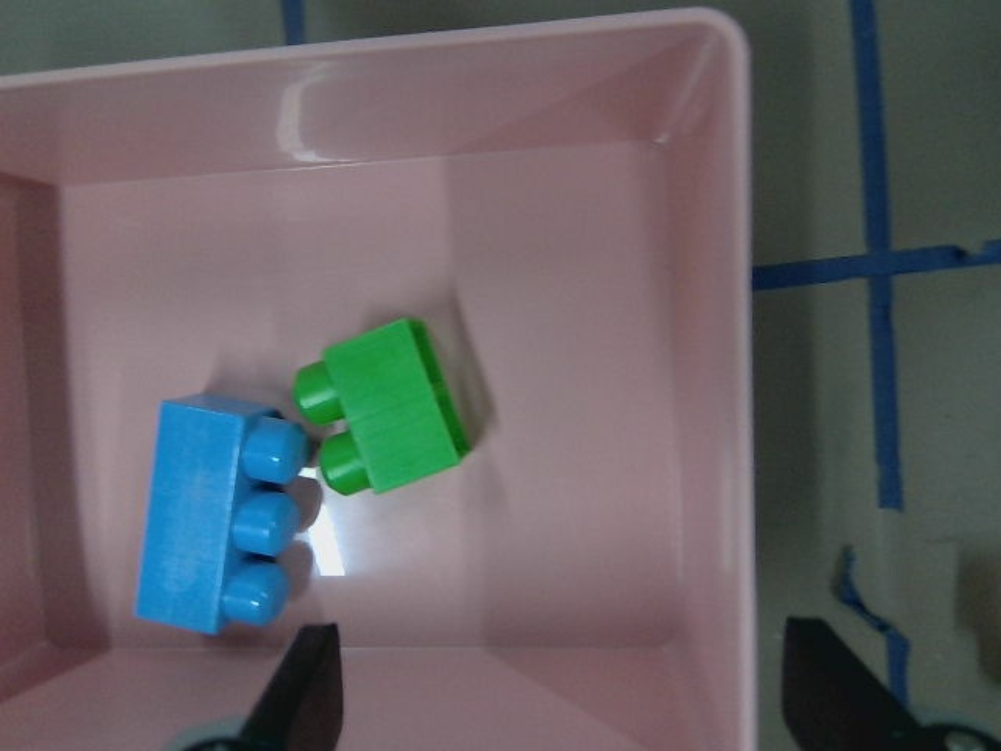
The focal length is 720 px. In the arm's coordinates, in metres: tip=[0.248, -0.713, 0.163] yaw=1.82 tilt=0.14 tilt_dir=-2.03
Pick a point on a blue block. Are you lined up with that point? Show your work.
Blue block: pixel (221, 520)
Where the gripper would land: (571, 506)
Error right in the picture ≈ -0.145 m
Error up in the picture ≈ 0.000 m
Picture right, in the arm's axes = (cos(yaw), sin(yaw)) = (cos(1.82), sin(1.82)) = (-0.247, 0.969)
Picture up, in the arm's axes = (-sin(yaw), cos(yaw)) = (-0.969, -0.247)
Move = error right · picture right + error up · picture up = -0.145 · (-0.247, 0.969) + 0.000 · (-0.969, -0.247) = (0.036, -0.141) m
Goal = tip + move = (0.248, -0.713) + (0.036, -0.141) = (0.284, -0.854) m
Distance to move = √(0.036² + (-0.141)²) = 0.146 m
Lined up (within 0.02 m)? 0.146 ≥ 0.02, so no
